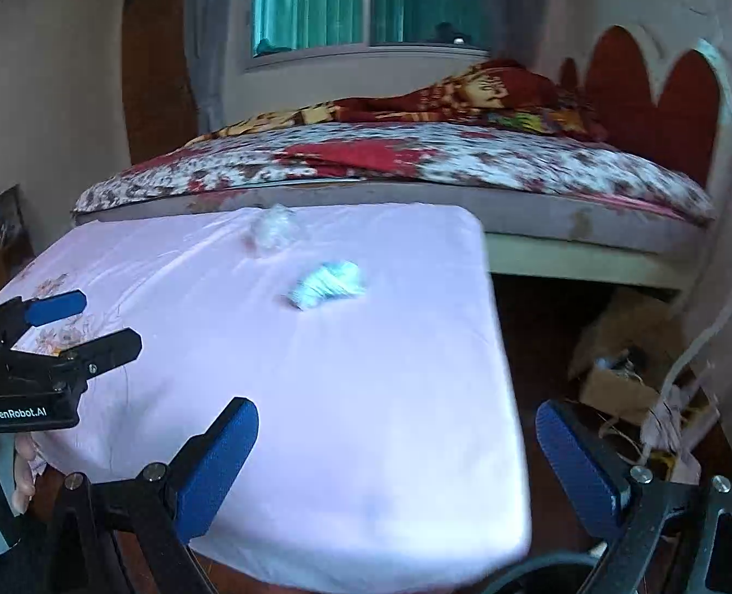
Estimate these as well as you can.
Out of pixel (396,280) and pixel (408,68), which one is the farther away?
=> Pixel (408,68).
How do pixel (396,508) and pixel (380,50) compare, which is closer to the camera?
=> Pixel (396,508).
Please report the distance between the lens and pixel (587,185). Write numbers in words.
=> Fifty-seven centimetres.
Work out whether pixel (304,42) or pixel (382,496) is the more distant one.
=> Pixel (304,42).
